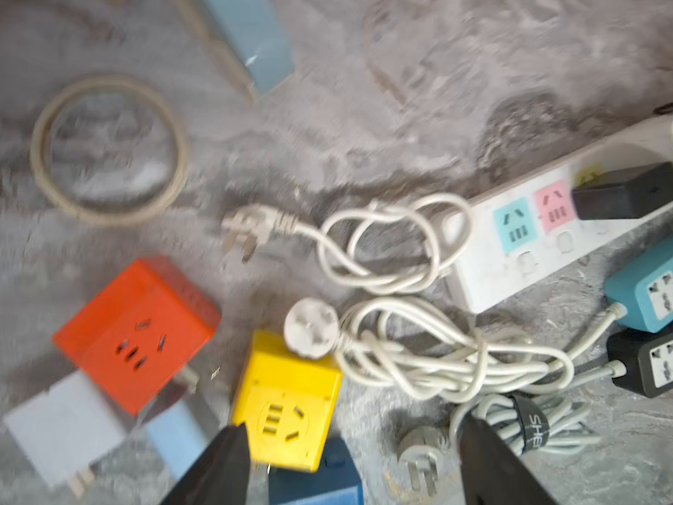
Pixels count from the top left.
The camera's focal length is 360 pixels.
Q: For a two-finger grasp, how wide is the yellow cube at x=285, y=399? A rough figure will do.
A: It measures about 6 centimeters.
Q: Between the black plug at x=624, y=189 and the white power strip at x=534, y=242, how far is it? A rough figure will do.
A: Around 7 centimeters, point to point.
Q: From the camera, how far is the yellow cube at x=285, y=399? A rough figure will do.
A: 22 centimeters, roughly.
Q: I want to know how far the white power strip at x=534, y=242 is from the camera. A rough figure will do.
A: Approximately 30 centimeters.
